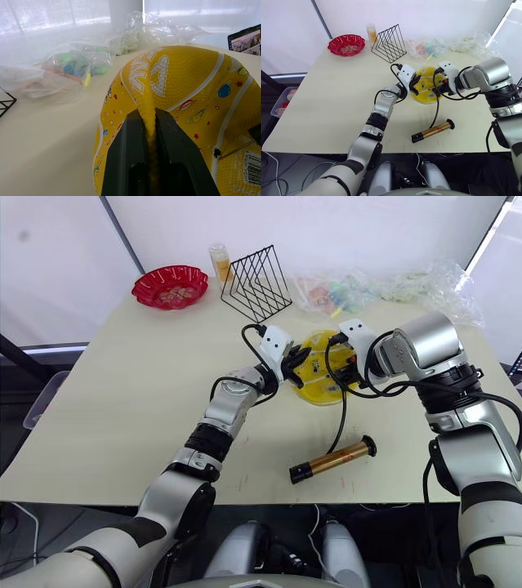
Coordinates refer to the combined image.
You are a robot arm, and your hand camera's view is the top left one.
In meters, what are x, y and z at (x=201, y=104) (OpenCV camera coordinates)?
(0.058, 0.005, 0.131)

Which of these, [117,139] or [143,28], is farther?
[143,28]

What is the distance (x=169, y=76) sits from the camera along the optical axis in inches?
4.17

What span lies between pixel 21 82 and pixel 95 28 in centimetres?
44.8

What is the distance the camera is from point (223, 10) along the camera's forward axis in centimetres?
85.7

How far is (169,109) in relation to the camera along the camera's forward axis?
11.4 cm

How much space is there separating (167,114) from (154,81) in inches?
1.12

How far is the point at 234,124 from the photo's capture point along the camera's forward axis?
0.459ft

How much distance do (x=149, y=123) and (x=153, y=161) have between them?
0.016 metres

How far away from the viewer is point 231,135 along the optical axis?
0.455ft

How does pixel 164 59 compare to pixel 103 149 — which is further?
pixel 103 149

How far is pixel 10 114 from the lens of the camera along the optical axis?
12.22 inches

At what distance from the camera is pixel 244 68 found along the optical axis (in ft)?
0.439

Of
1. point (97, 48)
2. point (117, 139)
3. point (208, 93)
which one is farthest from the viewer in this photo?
point (97, 48)

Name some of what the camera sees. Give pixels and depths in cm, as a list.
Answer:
- ball (147, 118): 7.4 cm

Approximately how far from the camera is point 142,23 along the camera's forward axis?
626 mm

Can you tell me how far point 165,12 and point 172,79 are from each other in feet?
3.259

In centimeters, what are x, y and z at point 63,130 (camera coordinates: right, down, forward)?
(-11.1, 5.4, 26.5)
